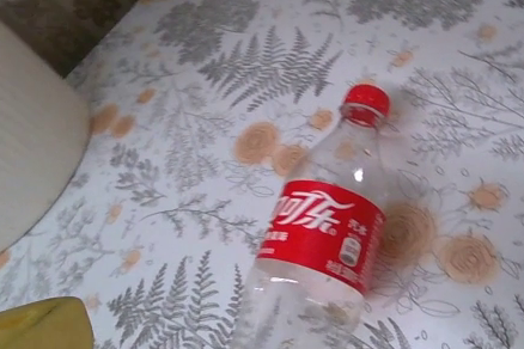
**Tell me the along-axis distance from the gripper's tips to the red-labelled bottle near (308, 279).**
Still 0.108 metres.

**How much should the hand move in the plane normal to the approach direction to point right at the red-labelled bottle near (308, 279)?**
It's 0.004 metres to the left and 0.087 metres down in the gripper's frame.

